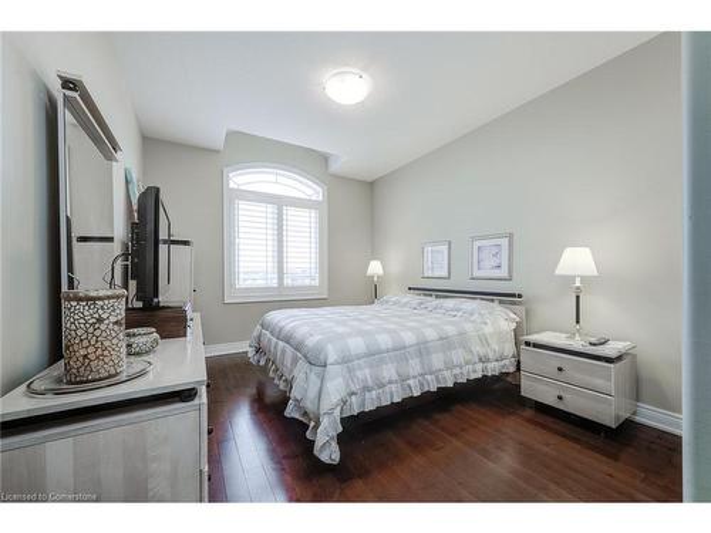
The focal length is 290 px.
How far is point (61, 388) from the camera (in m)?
0.869
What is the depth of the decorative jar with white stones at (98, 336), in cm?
87.9
